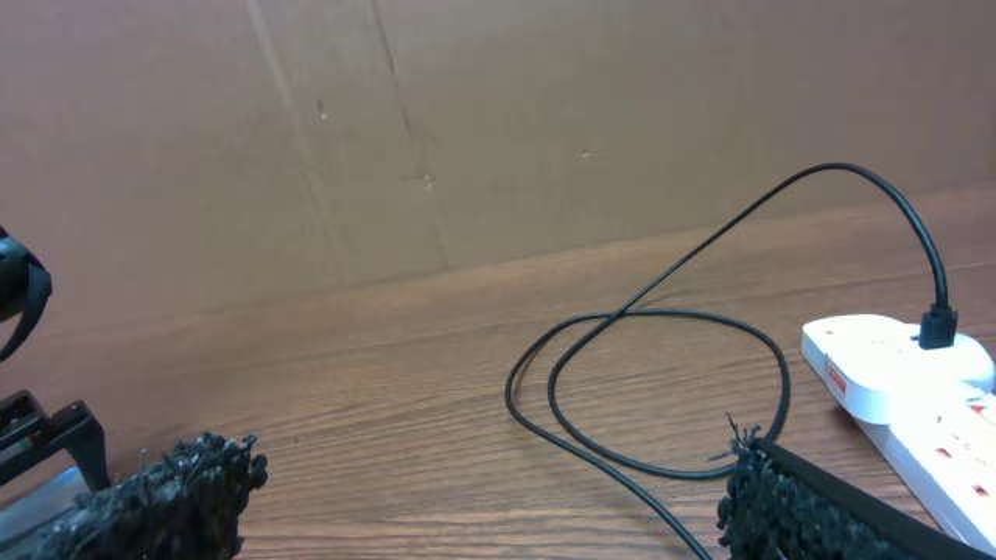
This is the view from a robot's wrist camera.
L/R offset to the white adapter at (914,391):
Right by 21.3 cm
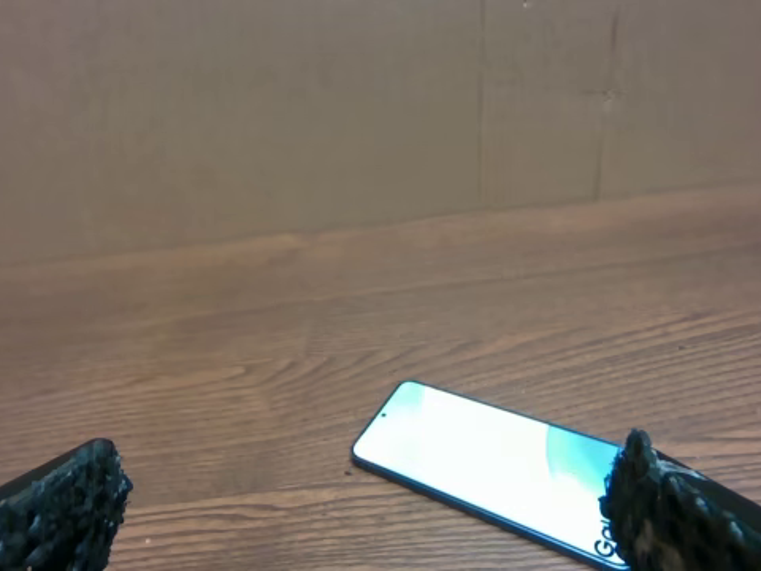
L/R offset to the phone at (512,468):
Right by 7.7 cm
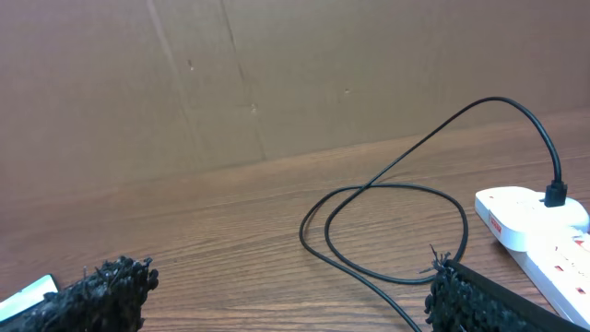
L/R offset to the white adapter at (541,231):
Right by 21.3 cm
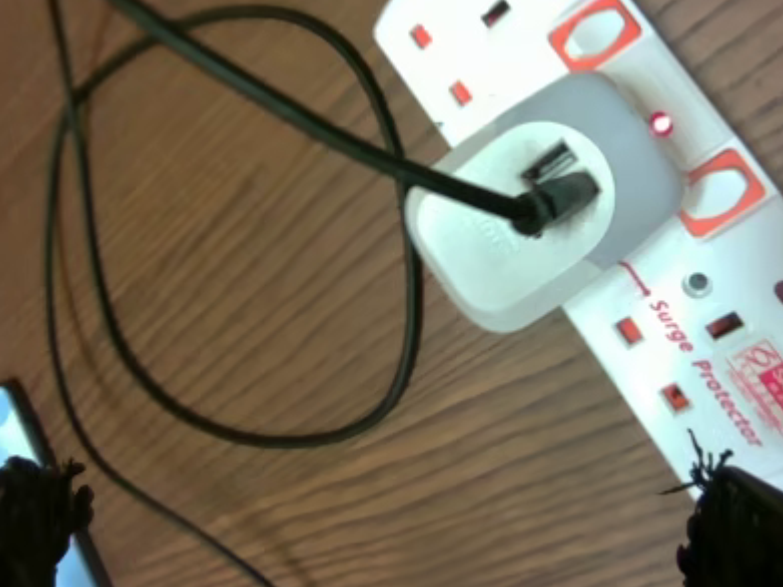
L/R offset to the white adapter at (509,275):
Right by 3.2 cm
